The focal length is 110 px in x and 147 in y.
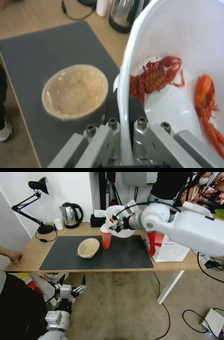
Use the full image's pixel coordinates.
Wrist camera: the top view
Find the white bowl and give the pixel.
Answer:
(187, 35)

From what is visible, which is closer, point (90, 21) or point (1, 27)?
point (1, 27)

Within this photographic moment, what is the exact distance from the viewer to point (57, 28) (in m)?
0.56

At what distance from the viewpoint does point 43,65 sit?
448 mm

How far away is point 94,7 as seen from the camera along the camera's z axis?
0.73m

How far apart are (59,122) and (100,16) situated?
549 millimetres

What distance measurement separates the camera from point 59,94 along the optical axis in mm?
379

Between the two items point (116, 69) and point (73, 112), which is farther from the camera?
point (116, 69)

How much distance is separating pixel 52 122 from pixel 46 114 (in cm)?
2.9

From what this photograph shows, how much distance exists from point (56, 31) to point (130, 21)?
15.95 inches

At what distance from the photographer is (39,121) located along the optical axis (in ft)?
1.17

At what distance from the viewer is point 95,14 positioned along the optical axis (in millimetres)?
704

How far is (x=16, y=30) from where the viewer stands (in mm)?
485

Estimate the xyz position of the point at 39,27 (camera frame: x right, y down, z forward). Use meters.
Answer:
(-0.346, -0.205, 0.531)

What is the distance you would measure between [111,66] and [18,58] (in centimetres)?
37.6

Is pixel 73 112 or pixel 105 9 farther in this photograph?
pixel 105 9

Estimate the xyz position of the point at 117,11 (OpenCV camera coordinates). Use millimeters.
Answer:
(26, -308, 633)

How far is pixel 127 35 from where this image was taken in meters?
0.71
